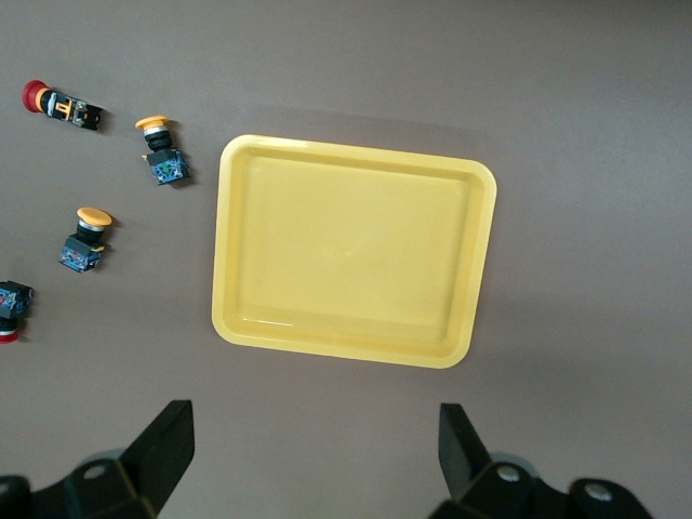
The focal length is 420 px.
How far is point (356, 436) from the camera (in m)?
0.59
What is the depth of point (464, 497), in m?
0.10
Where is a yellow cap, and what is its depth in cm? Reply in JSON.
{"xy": [92, 216], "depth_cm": 52.0}
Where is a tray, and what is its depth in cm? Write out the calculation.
Location: (349, 256)
Edge pixels: (216, 237), (483, 267)
Size in the image = sqrt((483 - 216)^2 + (267 - 237)^2) = 269 px
Physical size: about 33.3 cm
Depth = focal length * physical size / size in the image = 420 * 33.3 / 269 = 52.0 cm
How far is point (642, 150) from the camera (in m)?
0.51
